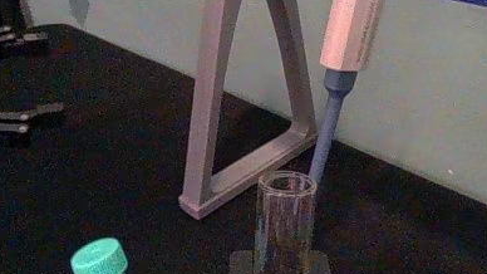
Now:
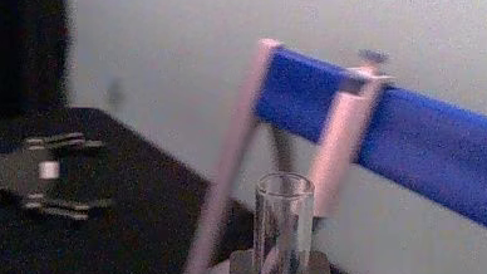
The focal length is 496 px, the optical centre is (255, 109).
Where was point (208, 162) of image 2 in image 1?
[195, 59]
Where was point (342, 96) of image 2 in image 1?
out of view
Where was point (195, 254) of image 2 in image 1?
[188, 162]
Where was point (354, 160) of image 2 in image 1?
out of view
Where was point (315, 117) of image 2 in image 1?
out of view
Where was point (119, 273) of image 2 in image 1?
[103, 198]
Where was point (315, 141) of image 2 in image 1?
out of view
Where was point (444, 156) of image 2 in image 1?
out of view
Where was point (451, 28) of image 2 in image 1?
out of view
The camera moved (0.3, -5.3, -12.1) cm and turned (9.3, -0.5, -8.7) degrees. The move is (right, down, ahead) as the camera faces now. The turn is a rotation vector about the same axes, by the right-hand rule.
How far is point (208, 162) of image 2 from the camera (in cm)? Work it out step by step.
In image 1: (195, 59)
Lens distortion: small
Without the rotation = (195, 59) rotated by (-9.3, 0.5, 8.7) degrees = (202, 131)
Shift in y = 131 - 162 = -31 px
Pixels from centre = 131 - 109 = 22 px
Depth = (focal length · move down - pixels from centre · move ahead) / shift = (496 · (-5.3) - 22 · (-12.1)) / (-31) = (-2628.8 - (-266.2)) / (-31) = -2362.6 / (-31) = 76.2 cm
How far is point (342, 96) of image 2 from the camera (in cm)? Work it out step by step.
In image 1: out of view, so can't triangulate
Depth ≈ 37.1 cm
